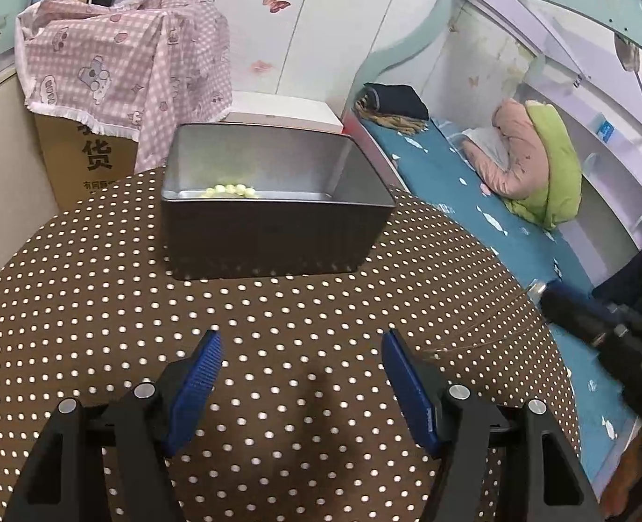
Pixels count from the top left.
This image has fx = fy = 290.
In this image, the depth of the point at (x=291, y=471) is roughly 12 cm.
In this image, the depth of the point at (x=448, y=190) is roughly 105 cm.
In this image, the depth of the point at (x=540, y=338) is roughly 25 cm.
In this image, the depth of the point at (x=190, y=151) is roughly 20 cm.
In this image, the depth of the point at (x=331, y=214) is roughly 17 cm.
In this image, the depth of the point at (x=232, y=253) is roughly 17 cm.
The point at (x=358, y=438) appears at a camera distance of 15 cm.
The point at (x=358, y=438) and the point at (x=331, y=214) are 13 cm apart.
